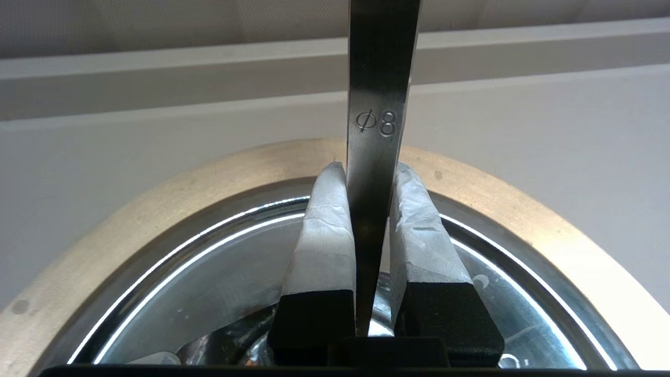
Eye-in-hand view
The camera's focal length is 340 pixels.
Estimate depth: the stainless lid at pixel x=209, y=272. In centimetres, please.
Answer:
15.0 centimetres
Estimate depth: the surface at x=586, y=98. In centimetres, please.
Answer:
23.2 centimetres
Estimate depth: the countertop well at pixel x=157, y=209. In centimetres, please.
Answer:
16.0 centimetres
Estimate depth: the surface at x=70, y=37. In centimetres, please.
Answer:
19.7 centimetres
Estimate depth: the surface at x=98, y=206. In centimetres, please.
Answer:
17.2 centimetres
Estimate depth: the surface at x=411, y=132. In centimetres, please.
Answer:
20.7 centimetres
